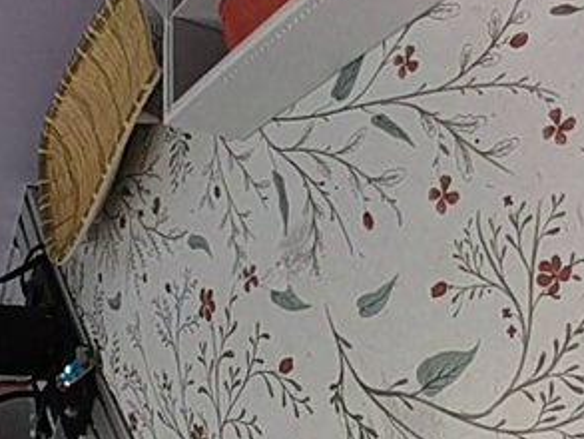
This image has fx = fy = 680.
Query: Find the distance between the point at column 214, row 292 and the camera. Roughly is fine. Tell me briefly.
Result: Approximately 38 cm.
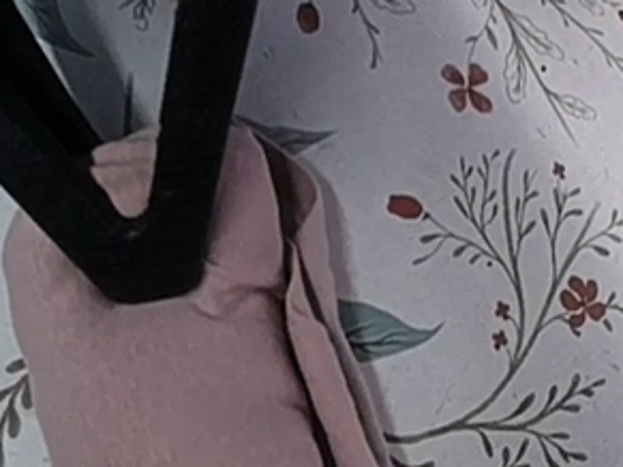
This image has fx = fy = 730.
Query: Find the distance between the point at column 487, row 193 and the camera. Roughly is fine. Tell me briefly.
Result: Approximately 17 cm.
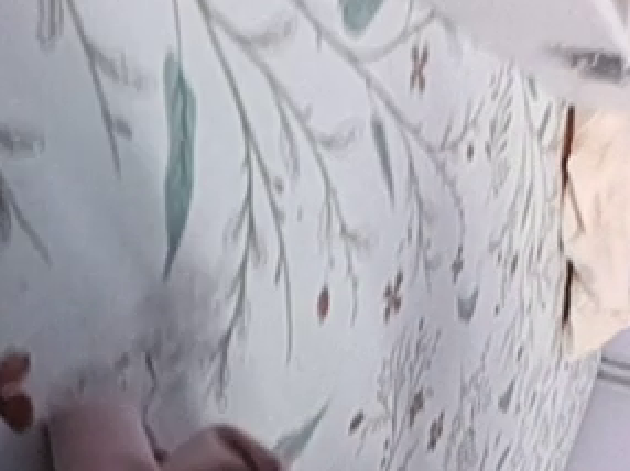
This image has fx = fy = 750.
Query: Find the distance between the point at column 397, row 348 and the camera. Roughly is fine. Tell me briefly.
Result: Approximately 22 cm.
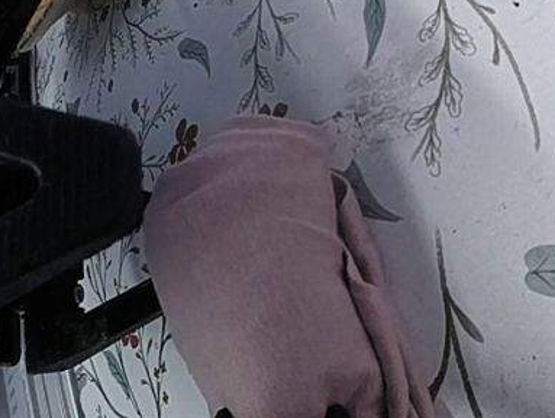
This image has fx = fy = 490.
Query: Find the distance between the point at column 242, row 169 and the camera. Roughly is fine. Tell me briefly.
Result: Approximately 11 cm.
